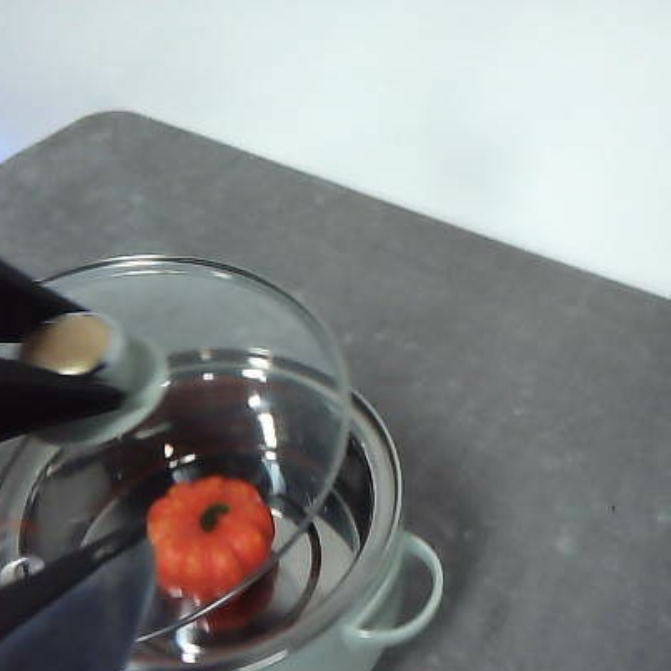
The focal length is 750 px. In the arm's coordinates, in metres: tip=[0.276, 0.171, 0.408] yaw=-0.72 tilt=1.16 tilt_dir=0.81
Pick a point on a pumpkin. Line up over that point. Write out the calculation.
Pumpkin: pixel (210, 533)
Going straight down, the gripper lands: below the picture
Error right in the picture ≈ -0.097 m
Error up in the picture ≈ 0.189 m
Picture right, in the arm's axes = (cos(yaw), sin(yaw)) = (cos(-0.72), sin(-0.72)) = (0.752, -0.659)
Picture up, in the arm's axes = (-sin(yaw), cos(yaw)) = (0.659, 0.752)
Move = error right × picture right + error up × picture up = -0.097 × (0.752, -0.659) + 0.189 × (0.659, 0.752) = (0.052, 0.206) m
Goal = tip + move = (0.276, 0.171) + (0.052, 0.206) = (0.328, 0.377) m
Distance to move = √(0.052² + 0.206²) = 0.212 m
Already lined up (within 0.02 m)? 0.212 ≥ 0.02, so no
